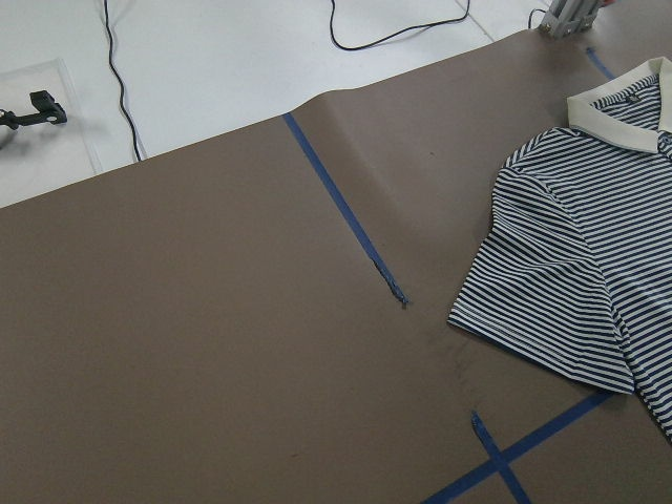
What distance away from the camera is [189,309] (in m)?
0.430

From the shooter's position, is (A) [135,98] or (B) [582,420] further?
(A) [135,98]

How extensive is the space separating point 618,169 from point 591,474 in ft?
1.075

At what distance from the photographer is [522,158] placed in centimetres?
53.0

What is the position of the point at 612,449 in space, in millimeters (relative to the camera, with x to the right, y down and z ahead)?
(229, 162, 403)

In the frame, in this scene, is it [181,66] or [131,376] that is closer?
[131,376]

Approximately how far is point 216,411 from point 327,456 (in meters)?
0.095

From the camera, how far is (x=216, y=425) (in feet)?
1.274

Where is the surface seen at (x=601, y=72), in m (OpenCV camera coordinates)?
(0.334, -0.230, 0.614)

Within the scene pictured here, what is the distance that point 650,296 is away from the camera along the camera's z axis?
18.51 inches

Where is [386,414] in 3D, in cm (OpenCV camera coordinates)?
(4.1, 13.1, 40.2)

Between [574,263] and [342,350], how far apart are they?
0.245m

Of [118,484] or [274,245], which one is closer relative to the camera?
[118,484]

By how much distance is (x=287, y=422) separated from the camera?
393 millimetres

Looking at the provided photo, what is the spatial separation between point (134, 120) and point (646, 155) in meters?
0.632

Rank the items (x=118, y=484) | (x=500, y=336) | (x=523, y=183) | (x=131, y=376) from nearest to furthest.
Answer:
(x=118, y=484)
(x=131, y=376)
(x=500, y=336)
(x=523, y=183)

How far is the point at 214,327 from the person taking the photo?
42.5cm

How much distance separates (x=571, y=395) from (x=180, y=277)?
0.360m

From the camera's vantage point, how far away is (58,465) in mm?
366

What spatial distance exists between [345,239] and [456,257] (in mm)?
109

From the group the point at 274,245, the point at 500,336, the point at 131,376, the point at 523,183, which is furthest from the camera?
the point at 523,183

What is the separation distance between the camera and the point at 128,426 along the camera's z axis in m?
0.383

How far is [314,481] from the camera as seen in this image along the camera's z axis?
0.375 m
